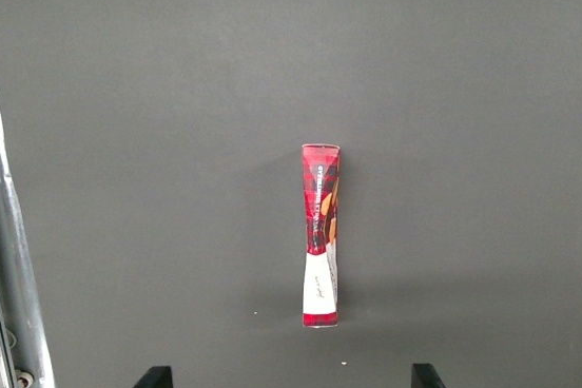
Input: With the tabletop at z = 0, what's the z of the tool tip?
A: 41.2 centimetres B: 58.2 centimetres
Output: A
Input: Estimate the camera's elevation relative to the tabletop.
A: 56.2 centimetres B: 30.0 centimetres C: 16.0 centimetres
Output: A
